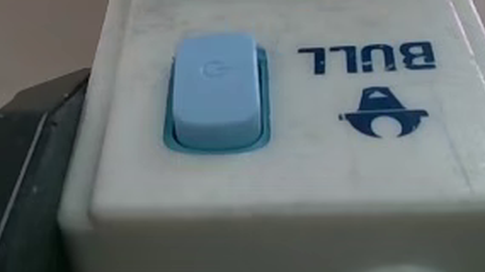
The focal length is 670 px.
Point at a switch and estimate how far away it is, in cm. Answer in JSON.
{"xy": [215, 73], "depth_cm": 8.6}
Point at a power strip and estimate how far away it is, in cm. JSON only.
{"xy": [392, 187], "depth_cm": 7.4}
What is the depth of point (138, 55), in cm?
9.4
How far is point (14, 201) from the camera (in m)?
0.07
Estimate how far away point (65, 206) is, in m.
0.07
